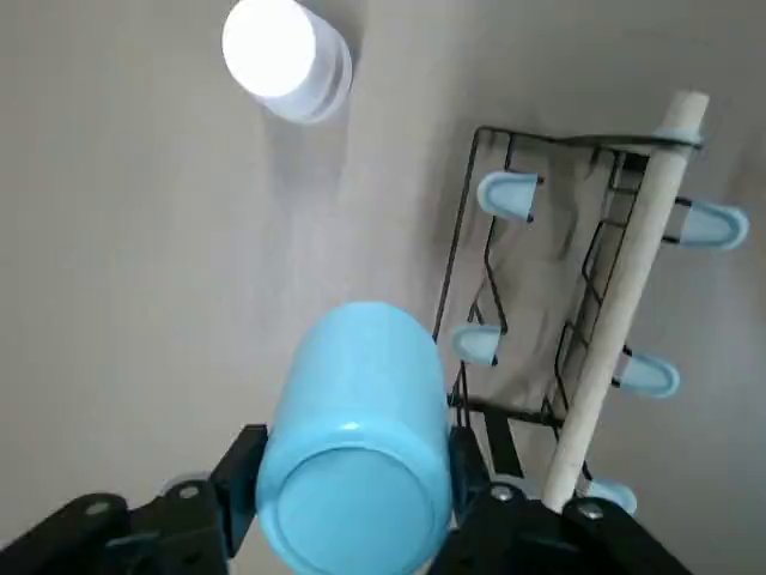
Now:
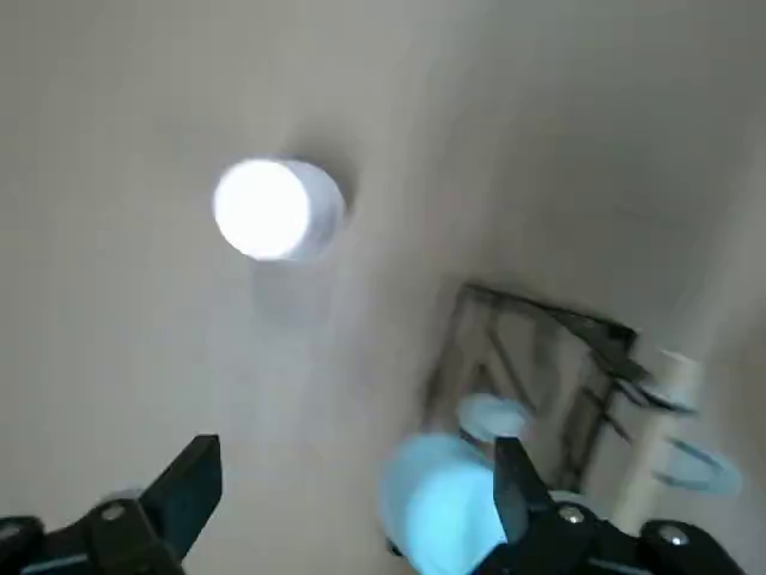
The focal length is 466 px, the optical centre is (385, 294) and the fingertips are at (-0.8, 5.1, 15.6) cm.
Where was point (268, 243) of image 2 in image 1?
[277, 81]
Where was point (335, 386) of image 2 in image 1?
[354, 241]
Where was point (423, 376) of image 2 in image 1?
[438, 224]
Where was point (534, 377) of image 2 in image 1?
[551, 219]
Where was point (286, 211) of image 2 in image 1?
[293, 41]
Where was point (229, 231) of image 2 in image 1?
[238, 69]
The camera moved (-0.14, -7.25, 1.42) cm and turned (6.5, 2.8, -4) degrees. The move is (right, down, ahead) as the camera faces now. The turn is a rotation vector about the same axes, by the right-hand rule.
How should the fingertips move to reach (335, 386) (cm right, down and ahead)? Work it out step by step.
Same point in image 1: (354, 241)
Lens distortion: small
With the camera's turn undone = (354, 241) rotated by (-6.5, -2.8, 4) degrees = (333, 291)
Parallax in y = 291 - 386 = -95 px
Pixels from centre = 291 - 294 = -3 px
Depth = (focal length * move down - pixels from centre * move ahead) / parallax = (466 * (-7.25) - (-3) * 1.42) / (-95) = (-3378.5 - (-4.26)) / (-95) = -3374.24 / (-95) = 35.5 cm
Right of the camera = (x - centre x) * depth / focal length = (335 - 385) * 35.5 / 466 = -3.8 cm
Down from the camera = (y - centre y) * depth / focal length = (386 - 294) * 35.5 / 466 = 7.0 cm
From the fingertips = (right, down, depth) - fingertips = (-3.8, 7.0, 35.5) - (-0.8, 5.1, 15.6) = (-3.0, 1.9, 19.9) cm
Between the fingers? no
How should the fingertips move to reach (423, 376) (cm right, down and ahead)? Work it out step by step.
Same point in image 1: (438, 224)
Lens distortion: small
With the camera's turn undone = (438, 224) rotated by (-6.5, -2.8, 4) degrees = (417, 281)
Parallax in y = 281 - 376 = -95 px
Pixels from centre = 281 - 294 = -13 px
Depth = (focal length * move down - pixels from centre * move ahead) / parallax = (466 * (-7.25) - (-13) * 1.42) / (-95) = (-3378.5 - (-18.46)) / (-95) = -3360.04 / (-95) = 35.4 cm
Right of the camera = (x - centre x) * depth / focal length = (423 - 385) * 35.4 / 466 = 2.9 cm
Down from the camera = (y - centre y) * depth / focal length = (376 - 294) * 35.4 / 466 = 6.2 cm
From the fingertips = (right, down, depth) - fingertips = (2.9, 6.2, 35.4) - (-0.8, 5.1, 15.6) = (3.7, 1.1, 19.8) cm
Between the fingers? no
